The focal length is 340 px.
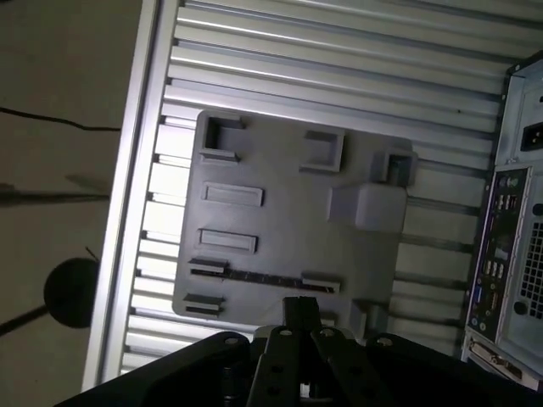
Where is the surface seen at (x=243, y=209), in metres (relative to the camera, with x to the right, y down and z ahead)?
(-0.028, 0.003, 0.333)

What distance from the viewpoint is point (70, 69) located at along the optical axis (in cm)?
114.2

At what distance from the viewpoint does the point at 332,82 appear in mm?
339

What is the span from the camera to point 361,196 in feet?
0.66

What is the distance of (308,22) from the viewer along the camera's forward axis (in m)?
0.34

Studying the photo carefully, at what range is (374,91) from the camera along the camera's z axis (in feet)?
1.11

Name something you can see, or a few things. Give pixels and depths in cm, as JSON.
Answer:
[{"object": "tray", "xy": [280, 221], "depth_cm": 33.4}]

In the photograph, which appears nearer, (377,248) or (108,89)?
(377,248)

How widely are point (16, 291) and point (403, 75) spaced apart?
139.4 cm

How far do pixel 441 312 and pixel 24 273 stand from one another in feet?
4.38

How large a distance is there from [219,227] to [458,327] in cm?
26.8

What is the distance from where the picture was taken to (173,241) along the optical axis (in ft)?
1.12

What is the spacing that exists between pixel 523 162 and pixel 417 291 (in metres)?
0.15

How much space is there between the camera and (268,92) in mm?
339

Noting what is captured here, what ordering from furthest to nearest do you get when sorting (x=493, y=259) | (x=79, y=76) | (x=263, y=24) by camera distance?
(x=79, y=76)
(x=263, y=24)
(x=493, y=259)

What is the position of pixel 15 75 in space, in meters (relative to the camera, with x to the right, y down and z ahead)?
(-0.884, -0.455, 1.143)

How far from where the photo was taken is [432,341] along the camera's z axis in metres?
0.35

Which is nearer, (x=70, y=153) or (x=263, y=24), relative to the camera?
(x=263, y=24)
